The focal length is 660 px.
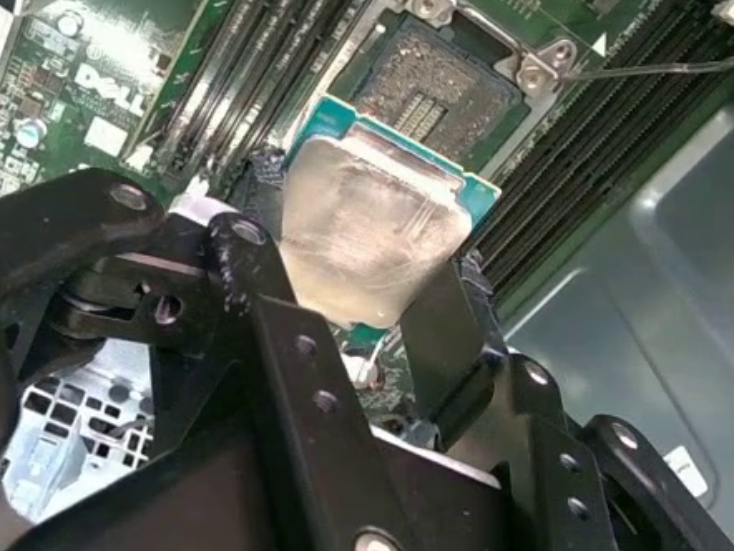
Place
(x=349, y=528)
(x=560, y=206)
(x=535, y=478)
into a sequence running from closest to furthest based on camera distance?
1. (x=349, y=528)
2. (x=535, y=478)
3. (x=560, y=206)

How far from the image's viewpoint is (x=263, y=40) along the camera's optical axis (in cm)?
22.3

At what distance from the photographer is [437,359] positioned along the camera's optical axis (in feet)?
0.457

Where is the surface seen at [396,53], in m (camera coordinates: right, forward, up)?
(0.010, 0.227, 0.076)

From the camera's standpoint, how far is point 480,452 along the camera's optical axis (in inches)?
4.26

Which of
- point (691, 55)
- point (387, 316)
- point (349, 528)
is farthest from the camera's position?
point (691, 55)

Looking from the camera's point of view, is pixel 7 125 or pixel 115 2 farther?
pixel 7 125

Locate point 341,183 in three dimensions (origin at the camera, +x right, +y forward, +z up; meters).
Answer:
(-0.006, 0.139, 0.019)

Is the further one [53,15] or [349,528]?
[53,15]

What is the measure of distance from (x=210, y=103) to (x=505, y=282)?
142 millimetres

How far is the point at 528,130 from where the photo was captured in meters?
0.248

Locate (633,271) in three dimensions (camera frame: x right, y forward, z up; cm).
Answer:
(9.8, 25.2, 0.1)

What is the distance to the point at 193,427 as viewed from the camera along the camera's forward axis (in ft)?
0.302

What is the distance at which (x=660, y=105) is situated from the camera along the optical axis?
0.247 meters

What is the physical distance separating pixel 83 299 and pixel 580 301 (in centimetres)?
21.5

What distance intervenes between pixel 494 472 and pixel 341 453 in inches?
1.44

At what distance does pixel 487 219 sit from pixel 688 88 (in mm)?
84

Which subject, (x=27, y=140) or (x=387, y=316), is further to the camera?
(x=27, y=140)

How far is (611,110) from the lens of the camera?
9.58 inches

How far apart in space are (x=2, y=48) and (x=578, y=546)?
0.736 ft

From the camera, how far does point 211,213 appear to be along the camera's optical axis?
0.396ft

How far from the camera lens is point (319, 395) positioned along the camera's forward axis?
0.080 m

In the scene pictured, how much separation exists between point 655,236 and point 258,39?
0.530 ft
